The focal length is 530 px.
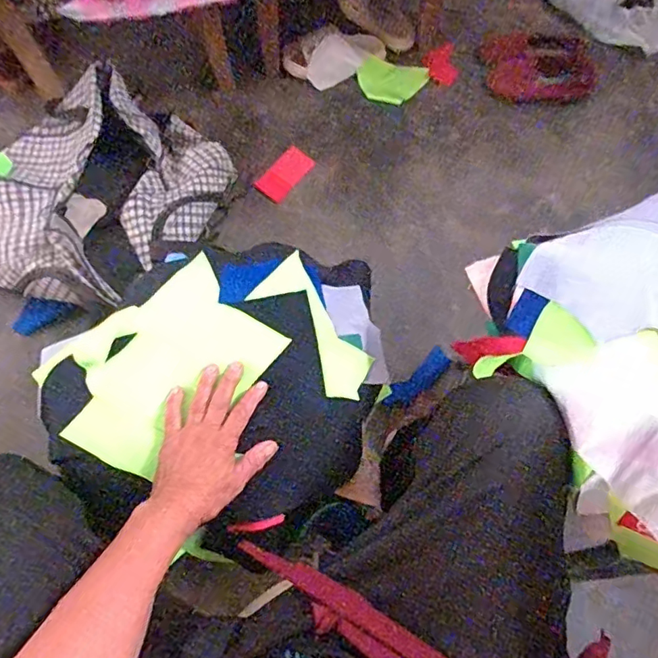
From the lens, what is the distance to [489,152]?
42.01 inches

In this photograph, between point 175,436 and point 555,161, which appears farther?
point 555,161

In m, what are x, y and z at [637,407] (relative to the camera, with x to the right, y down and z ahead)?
(0.245, 0.062, 0.421)

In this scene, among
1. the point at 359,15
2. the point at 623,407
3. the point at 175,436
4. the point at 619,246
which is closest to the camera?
the point at 623,407

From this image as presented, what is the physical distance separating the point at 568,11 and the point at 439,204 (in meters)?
0.60

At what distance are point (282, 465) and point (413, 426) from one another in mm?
147

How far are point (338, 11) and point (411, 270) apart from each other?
553 mm

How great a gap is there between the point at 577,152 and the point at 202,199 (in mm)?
738

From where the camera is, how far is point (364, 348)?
625 mm

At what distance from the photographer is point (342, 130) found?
107.4cm

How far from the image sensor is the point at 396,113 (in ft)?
3.61

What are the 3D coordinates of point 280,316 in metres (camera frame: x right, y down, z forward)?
(-0.055, -0.014, 0.593)

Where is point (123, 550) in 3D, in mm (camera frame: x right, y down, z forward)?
(-172, 186, 445)

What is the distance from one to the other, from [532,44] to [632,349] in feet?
3.17

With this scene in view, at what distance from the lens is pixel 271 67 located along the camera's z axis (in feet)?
3.53

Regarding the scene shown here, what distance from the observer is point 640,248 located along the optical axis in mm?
479

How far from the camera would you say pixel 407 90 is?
1119mm

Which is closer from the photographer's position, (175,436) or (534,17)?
(175,436)

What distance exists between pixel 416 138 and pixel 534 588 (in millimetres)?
878

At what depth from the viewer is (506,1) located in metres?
1.12

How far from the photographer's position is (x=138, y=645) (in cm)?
41.3

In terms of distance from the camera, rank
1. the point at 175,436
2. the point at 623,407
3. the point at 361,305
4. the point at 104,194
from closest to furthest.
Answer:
the point at 623,407
the point at 175,436
the point at 361,305
the point at 104,194

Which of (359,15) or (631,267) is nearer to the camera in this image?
(631,267)
